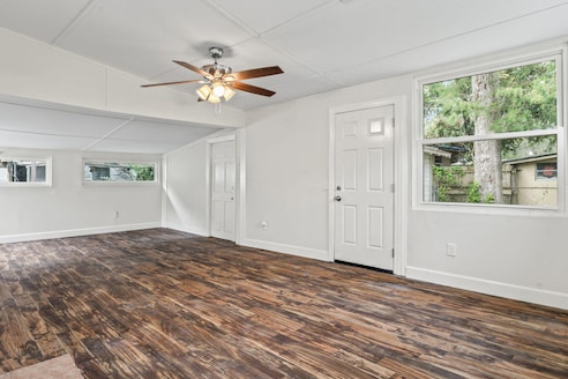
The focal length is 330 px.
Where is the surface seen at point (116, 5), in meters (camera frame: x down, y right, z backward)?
(-1.65, -1.52, -2.86)

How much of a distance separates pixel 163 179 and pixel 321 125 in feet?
15.9

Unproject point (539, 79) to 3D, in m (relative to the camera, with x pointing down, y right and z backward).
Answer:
(-1.06, 2.45, -3.49)

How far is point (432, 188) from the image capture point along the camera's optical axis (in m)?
4.07

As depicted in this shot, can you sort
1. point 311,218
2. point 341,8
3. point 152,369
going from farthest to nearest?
point 311,218 → point 341,8 → point 152,369

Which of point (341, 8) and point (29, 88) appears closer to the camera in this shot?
point (341, 8)

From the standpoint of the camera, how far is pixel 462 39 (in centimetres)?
332

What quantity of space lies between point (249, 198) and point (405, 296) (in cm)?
321

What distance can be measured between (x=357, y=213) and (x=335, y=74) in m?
1.83

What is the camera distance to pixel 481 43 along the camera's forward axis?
3390 millimetres

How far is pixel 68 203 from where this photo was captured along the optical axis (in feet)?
21.4

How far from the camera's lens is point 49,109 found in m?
4.22

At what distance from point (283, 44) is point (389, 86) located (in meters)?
1.58

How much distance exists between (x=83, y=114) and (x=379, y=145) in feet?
13.9

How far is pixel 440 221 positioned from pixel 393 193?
63 cm

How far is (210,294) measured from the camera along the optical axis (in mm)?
3275

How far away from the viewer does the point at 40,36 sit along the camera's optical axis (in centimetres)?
340

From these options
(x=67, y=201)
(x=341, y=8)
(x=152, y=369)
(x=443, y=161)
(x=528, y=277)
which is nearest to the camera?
(x=152, y=369)

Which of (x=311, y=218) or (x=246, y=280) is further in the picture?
(x=311, y=218)

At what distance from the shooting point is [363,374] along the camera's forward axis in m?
1.95

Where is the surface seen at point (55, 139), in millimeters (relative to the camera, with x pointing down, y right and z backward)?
(-918, -4179, -5640)

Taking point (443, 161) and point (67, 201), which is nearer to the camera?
point (443, 161)

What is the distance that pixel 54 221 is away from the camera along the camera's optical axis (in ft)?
20.8
